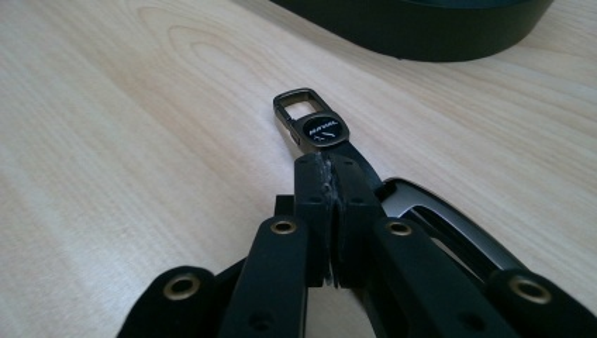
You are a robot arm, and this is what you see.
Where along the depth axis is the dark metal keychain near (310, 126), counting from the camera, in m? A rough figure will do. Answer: Its depth is about 0.12 metres.
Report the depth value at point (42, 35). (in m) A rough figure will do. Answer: About 0.17 metres.
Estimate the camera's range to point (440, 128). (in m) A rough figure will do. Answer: It's about 0.14 metres away.
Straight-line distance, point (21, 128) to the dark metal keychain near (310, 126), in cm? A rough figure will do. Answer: It comes to 13 centimetres.
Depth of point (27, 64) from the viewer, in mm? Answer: Depth: 162 millimetres.
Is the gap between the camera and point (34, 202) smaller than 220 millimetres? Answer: yep
